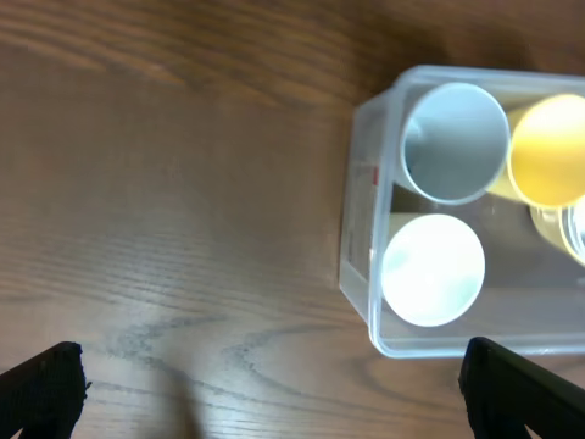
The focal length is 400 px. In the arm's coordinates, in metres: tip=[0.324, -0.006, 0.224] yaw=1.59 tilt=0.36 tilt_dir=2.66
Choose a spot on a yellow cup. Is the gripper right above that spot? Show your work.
Yellow cup: at (561, 132)
Spot straight below the gripper: (212, 221)
Gap right in the image: about 0.244 m
Gap up in the image: about 0.073 m
Image right, in the arm's axes = (cos(yaw), sin(yaw)) = (cos(1.59), sin(1.59)) = (-0.019, 1.000)
Image up, in the arm's axes = (-sin(yaw), cos(yaw)) = (-1.000, -0.019)
Move = gap right * image right + gap up * image up = 0.244 * (-0.019, 1.000) + 0.073 * (-1.000, -0.019) = (-0.078, 0.243) m
Goal = tip + move = (0.324, -0.006) + (-0.078, 0.243) = (0.246, 0.237) m
Length of the move = sqrt((-0.078)^2 + 0.243^2) = 0.255 m
Lined up (within 0.02 m)? 0.255 >= 0.02, so no
